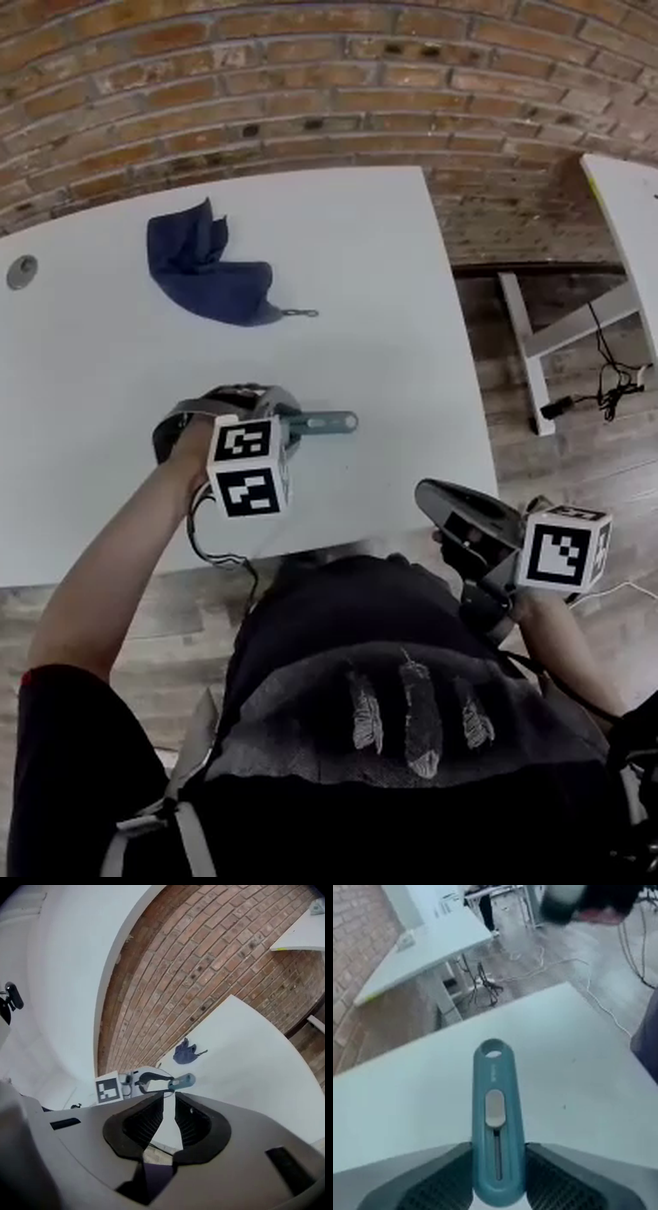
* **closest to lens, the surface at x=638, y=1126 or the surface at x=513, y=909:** The surface at x=638, y=1126.
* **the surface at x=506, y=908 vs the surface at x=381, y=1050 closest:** The surface at x=381, y=1050.
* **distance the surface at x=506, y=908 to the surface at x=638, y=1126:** 5.26 m.
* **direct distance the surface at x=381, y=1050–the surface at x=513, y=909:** 4.58 m.
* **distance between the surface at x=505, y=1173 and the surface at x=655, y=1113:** 0.17 m.
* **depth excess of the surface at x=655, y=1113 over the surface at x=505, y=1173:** 0.07 m.
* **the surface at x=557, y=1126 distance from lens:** 0.19 m.
